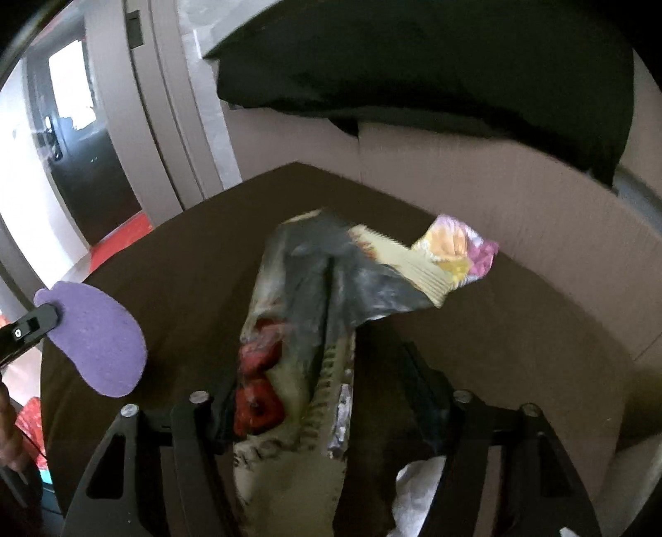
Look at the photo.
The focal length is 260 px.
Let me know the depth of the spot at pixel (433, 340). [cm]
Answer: 16.4 cm.
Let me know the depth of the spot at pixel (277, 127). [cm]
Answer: 40.7 cm.
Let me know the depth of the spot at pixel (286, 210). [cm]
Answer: 29.5 cm.
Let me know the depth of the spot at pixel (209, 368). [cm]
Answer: 16.1 cm.
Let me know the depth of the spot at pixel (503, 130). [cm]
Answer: 14.7 cm.
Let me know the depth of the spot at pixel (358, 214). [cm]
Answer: 27.6 cm.
